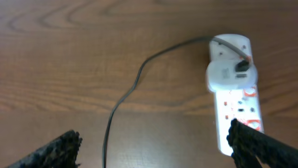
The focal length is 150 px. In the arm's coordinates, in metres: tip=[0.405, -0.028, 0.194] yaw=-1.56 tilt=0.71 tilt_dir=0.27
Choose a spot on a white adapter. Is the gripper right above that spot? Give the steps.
White adapter: pixel (230, 74)
Spot straight below the gripper: (170, 128)
Offset right in the image ≈ 0.097 m
Offset up in the image ≈ 0.080 m
Image right, in the arm's axes = (cos(yaw), sin(yaw)) = (cos(-1.56), sin(-1.56)) = (0.011, -1.000)
Image up, in the arm's axes = (-sin(yaw), cos(yaw)) = (1.000, 0.011)
Move = offset right · image right + offset up · image up = 0.097 · (0.011, -1.000) + 0.080 · (1.000, 0.011) = (0.081, -0.096) m
Goal = tip + move = (0.405, -0.028) + (0.081, -0.096) = (0.486, -0.124) m
Length of the move = √(0.081² + (-0.096)²) = 0.126 m
Lined up (within 0.02 m)? 0.126 ≥ 0.02, so no
